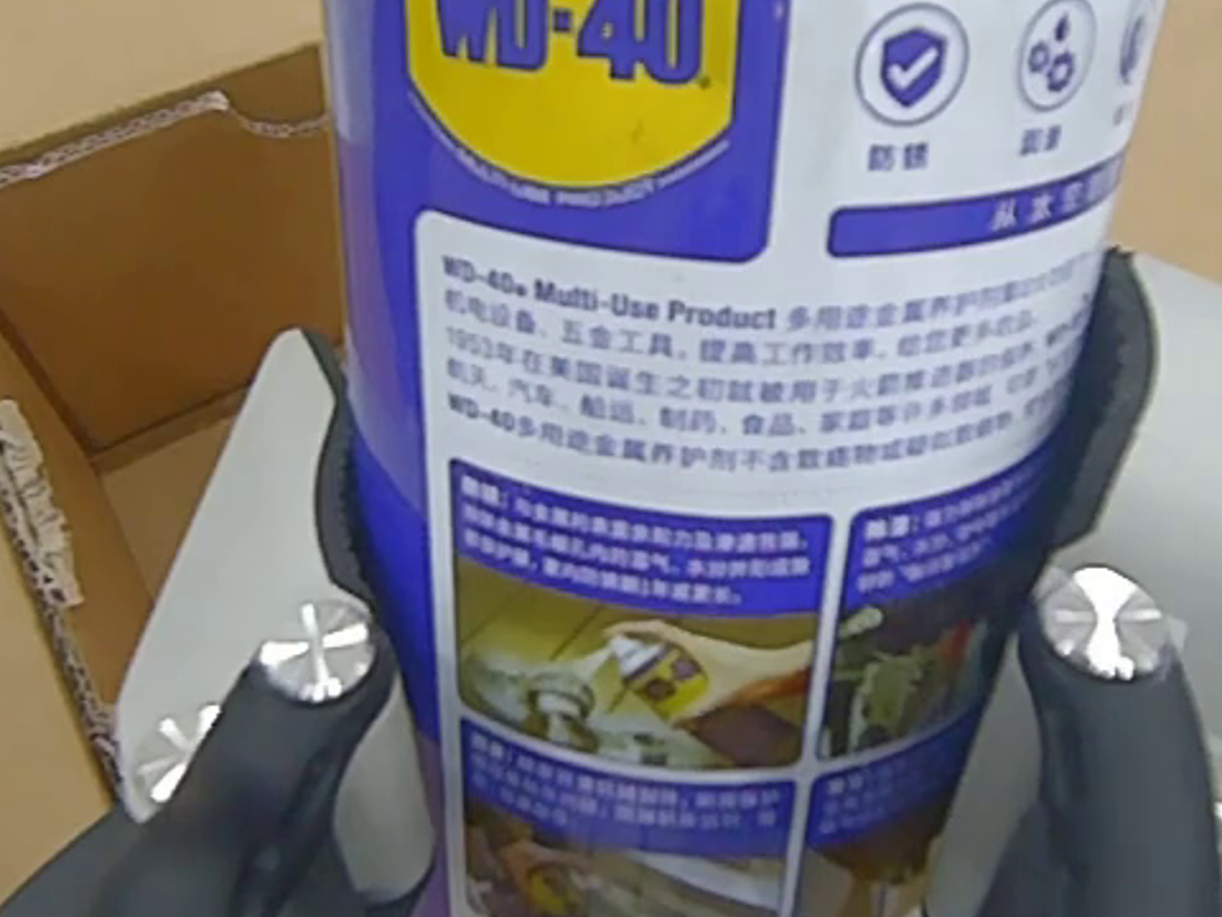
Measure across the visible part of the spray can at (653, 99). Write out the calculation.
True span ≈ 5.6 cm
Edge pixels: (334, 99), (1139, 99)
Span in pixels = 1139 − 334 = 805 px
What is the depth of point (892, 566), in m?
0.089
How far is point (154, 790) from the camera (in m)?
0.083
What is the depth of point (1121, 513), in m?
0.086
